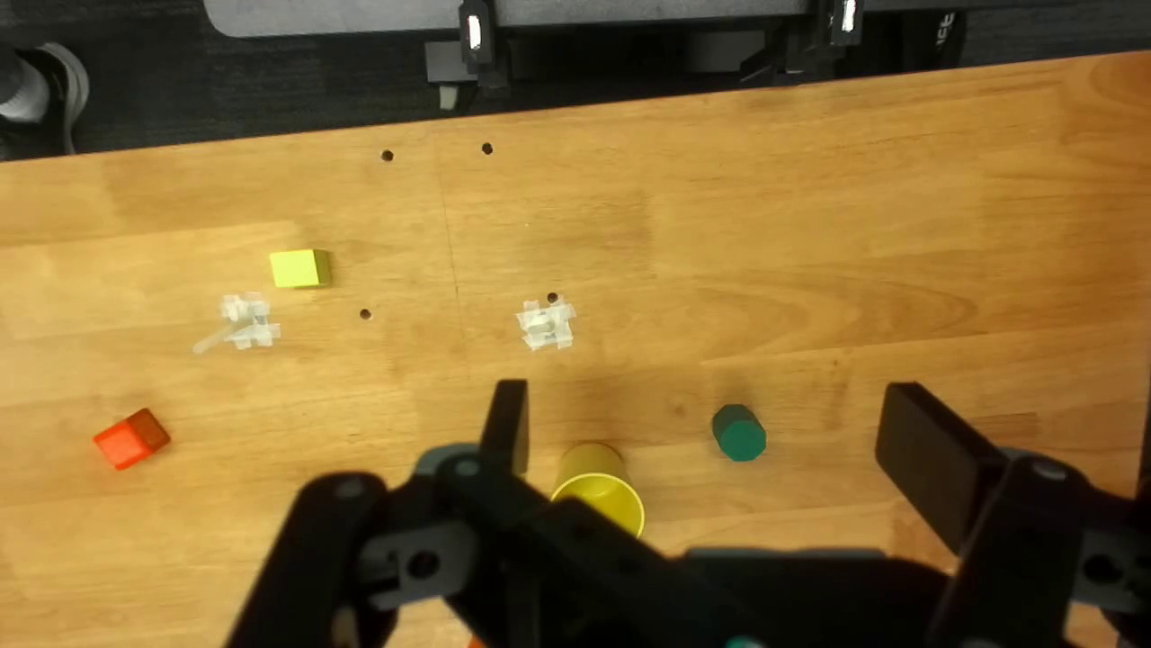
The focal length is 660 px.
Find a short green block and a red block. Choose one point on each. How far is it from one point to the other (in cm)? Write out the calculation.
Short green block: at (739, 438), depth ≈ 54.9 cm
Red block: at (129, 440), depth ≈ 55.4 cm
Gap in the image plane ≈ 51.0 cm
Depth gap = 55.4 - 54.9 = 0.5 cm
Straight-line distance = √(gap in the image plane² + depth gap²) = √(51.0² + 0.5²) = 51.0 cm
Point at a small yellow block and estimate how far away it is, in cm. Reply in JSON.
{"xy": [299, 268], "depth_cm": 52.0}
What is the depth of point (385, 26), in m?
0.441
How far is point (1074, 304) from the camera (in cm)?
56.2
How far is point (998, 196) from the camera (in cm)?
53.9
